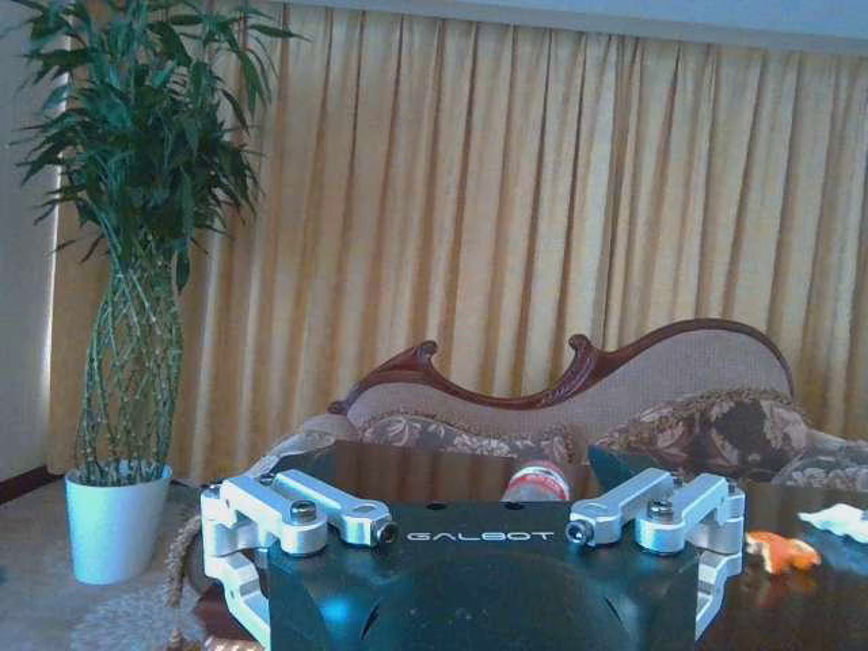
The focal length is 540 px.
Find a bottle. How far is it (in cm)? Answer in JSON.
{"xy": [537, 482], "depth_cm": 51.0}
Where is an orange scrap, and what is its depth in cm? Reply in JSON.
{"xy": [781, 552], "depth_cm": 50.0}
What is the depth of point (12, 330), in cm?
229.9
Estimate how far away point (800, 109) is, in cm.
248.7
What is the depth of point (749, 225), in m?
2.509
